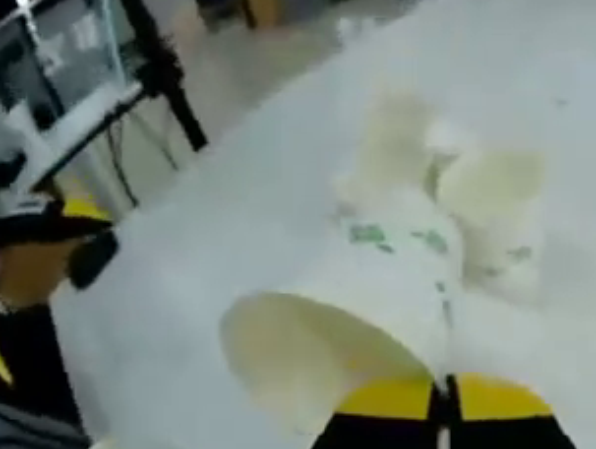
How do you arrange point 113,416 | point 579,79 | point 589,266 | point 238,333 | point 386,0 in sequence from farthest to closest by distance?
point 386,0 > point 579,79 > point 113,416 > point 589,266 > point 238,333

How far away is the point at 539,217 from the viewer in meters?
0.22

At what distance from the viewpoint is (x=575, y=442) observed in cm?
16.9

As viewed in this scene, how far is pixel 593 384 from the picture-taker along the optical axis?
0.18 m

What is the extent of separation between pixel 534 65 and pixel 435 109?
0.28 meters

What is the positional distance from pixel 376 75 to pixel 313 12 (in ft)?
15.24

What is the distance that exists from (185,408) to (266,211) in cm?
23.3

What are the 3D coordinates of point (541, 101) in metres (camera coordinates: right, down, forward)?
(0.276, -0.144, 0.407)

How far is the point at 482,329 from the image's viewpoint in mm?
252

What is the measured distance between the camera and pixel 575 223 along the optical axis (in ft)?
0.89

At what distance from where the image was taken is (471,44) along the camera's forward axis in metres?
0.61

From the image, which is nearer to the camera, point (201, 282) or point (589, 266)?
point (589, 266)

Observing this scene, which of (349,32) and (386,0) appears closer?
(349,32)

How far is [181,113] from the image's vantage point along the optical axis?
0.79 meters

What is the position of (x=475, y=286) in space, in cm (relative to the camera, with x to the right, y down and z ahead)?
(12.5, 4.6, 27.8)

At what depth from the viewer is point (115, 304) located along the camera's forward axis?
47.6 centimetres

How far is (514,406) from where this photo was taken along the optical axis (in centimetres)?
8.2

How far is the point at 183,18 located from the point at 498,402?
244.87 inches

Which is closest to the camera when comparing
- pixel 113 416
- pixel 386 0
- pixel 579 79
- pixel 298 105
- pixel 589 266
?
pixel 589 266

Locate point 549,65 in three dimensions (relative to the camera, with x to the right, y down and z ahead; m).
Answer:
(0.331, -0.218, 0.461)

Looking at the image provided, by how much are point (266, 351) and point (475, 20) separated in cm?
79.5

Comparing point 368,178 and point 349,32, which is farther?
point 349,32

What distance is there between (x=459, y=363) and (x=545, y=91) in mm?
363
